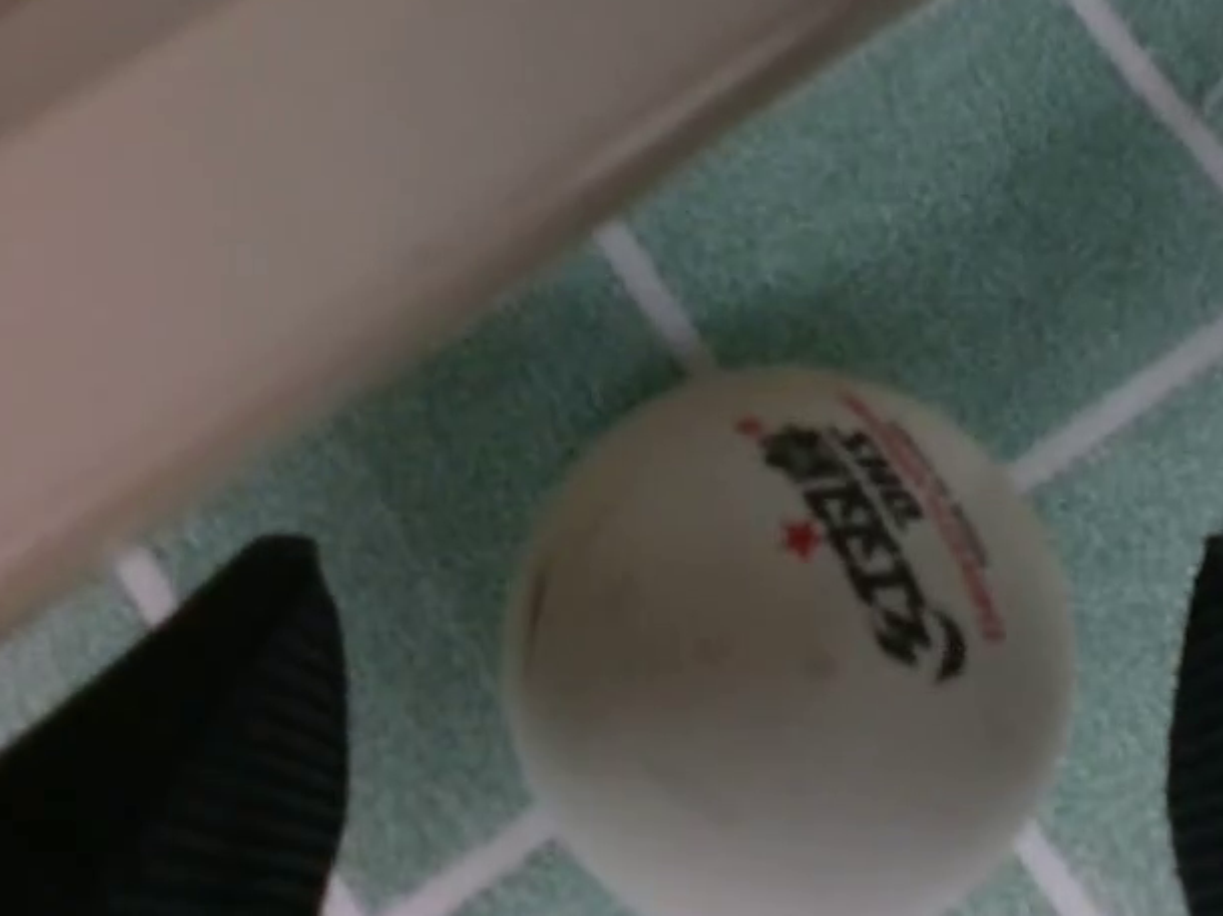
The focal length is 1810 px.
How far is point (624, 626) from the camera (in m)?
0.115
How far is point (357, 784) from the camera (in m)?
0.142
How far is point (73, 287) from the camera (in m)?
0.062
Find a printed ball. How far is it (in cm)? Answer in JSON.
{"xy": [794, 644], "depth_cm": 11.2}
